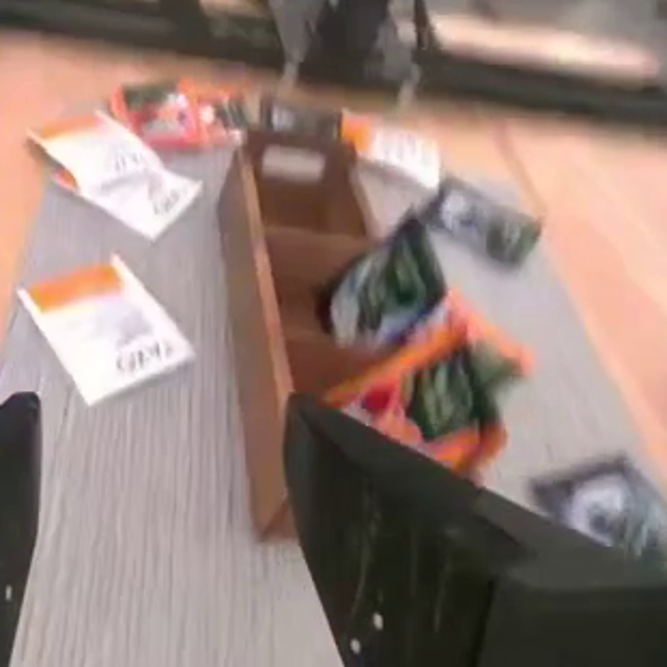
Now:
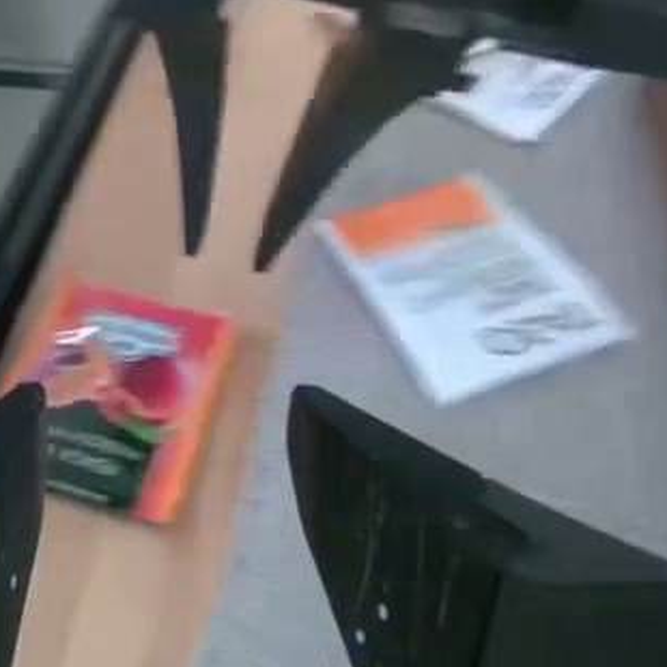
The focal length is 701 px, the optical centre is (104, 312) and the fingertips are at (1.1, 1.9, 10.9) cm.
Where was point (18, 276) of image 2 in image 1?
out of view
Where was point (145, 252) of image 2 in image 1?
out of view
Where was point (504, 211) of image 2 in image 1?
[133, 283]
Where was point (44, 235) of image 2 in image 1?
out of view
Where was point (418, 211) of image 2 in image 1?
[81, 282]
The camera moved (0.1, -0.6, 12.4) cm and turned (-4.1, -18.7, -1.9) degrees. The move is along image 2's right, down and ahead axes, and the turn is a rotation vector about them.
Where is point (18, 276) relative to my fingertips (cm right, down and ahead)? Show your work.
In image 1: out of view, so can't triangulate
Depth by eye ≈ 26.0 cm
Right of the camera = (x - centre x) × depth / focal length = (18 - 104) × 26.0 / 701 = -3.2 cm
Down from the camera = (y - centre y) × depth / focal length = (276 - 312) × 26.0 / 701 = -1.3 cm
From the fingertips = (right, down, depth) - fingertips = (-3.2, -1.3, 26.0) - (1.1, 1.9, 10.9) = (-4.3, -3.2, 15.1) cm
Between the fingers? no
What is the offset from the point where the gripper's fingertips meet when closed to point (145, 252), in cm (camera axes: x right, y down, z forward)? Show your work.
In image 1: out of view, so can't triangulate
Depth by eye ≈ 26.5 cm
Right of the camera = (x - centre x) × depth / focal length = (145 - 104) × 26.5 / 701 = 1.5 cm
Down from the camera = (y - centre y) × depth / focal length = (252 - 312) × 26.5 / 701 = -2.3 cm
From the fingertips = (right, down, depth) - fingertips = (1.5, -2.3, 26.5) - (1.1, 1.9, 10.9) = (0.4, -4.2, 15.6) cm
Between the fingers? no
